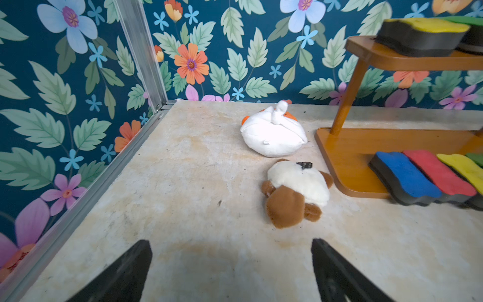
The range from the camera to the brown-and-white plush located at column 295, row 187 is 7.9 inches.
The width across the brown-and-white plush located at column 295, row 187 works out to 2.7 inches.
